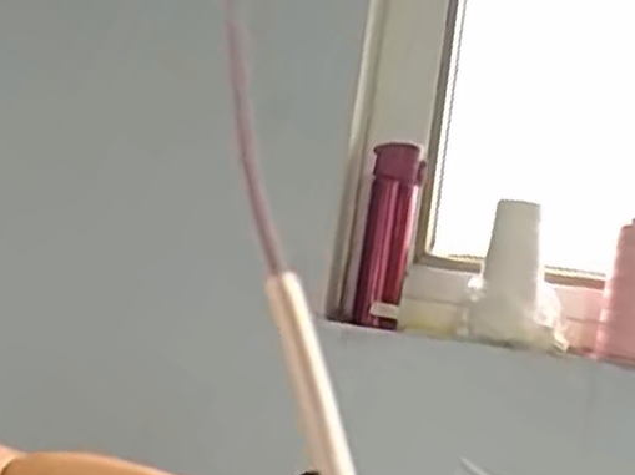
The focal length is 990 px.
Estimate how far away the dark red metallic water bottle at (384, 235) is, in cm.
113.8
